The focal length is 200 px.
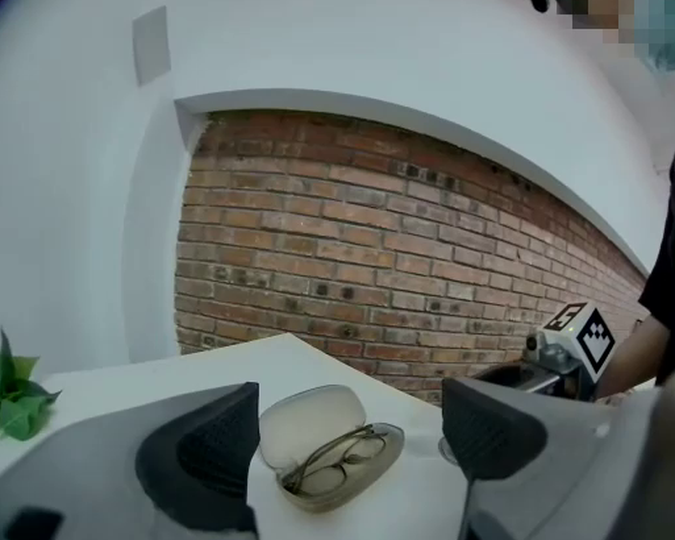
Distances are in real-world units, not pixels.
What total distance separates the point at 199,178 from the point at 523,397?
2.690 ft

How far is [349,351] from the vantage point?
1.957ft

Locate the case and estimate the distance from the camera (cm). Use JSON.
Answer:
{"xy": [328, 443], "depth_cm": 17.5}

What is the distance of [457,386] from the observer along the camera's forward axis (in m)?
0.06

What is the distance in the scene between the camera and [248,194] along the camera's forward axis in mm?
577

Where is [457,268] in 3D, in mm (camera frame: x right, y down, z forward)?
(394, -12, 589)

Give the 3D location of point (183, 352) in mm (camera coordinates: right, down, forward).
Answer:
(-566, 284, 596)

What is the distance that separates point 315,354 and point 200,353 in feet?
0.89

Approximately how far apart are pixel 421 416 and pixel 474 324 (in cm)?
47.3

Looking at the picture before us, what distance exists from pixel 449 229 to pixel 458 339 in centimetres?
38.3

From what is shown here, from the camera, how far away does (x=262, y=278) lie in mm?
585

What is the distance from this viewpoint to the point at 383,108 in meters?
0.45

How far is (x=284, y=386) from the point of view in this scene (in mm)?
335

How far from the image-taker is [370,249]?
23.03 inches

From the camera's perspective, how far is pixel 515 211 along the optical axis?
584 mm

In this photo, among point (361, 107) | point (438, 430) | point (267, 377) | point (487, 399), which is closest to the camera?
point (487, 399)

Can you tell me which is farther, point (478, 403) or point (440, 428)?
point (440, 428)

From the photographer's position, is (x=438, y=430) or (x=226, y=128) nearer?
(x=438, y=430)
